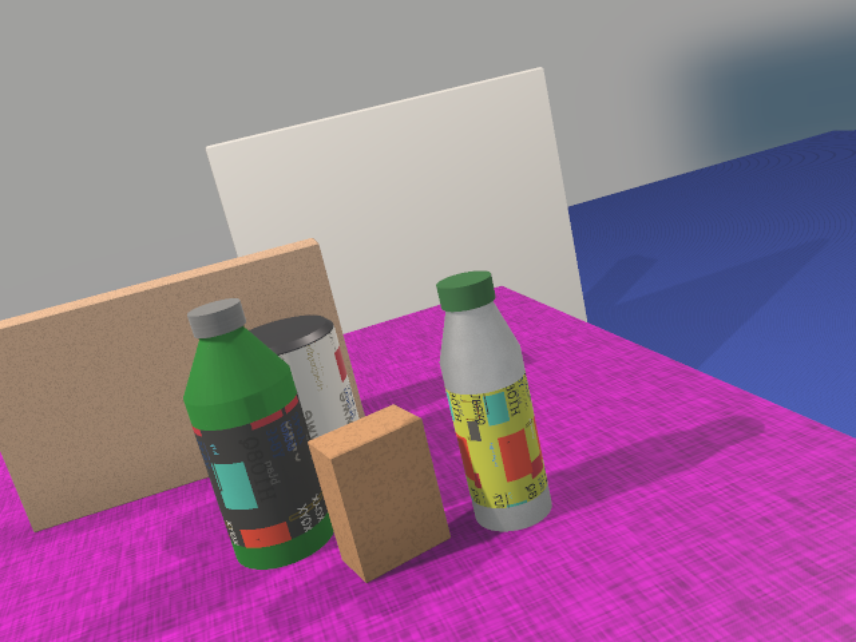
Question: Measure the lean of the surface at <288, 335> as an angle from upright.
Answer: 89 degrees

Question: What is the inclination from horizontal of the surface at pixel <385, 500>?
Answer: 90 degrees

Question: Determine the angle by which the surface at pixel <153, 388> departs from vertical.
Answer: 0 degrees

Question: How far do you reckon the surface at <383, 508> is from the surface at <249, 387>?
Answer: 98 mm

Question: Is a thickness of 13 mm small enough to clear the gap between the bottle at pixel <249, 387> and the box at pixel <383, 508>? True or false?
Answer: true

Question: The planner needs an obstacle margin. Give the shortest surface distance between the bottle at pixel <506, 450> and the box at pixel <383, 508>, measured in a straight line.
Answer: 19 mm

